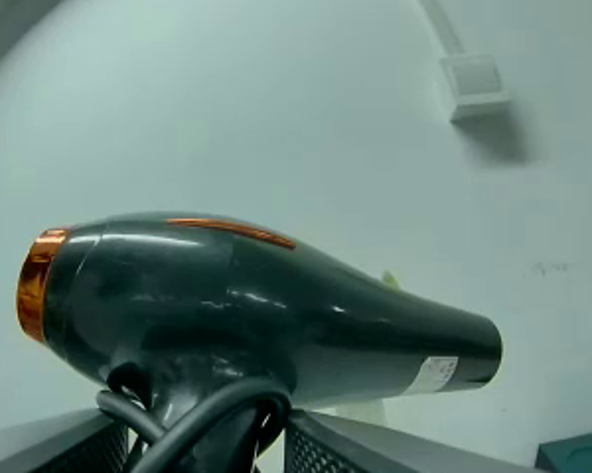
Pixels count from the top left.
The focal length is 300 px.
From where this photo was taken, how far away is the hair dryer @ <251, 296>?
9.8 cm.
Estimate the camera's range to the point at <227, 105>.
Its depth is about 50.2 cm.
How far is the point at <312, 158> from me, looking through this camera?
Depth: 45.8 cm.
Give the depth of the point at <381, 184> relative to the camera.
The point at <381, 184> sits about 43.3 cm away.
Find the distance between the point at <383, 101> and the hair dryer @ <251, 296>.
About 44.2 cm.
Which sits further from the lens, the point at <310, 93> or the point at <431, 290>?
It would be the point at <310, 93>.
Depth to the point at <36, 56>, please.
Around 70.5 cm.
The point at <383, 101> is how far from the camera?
Around 44.8 cm.
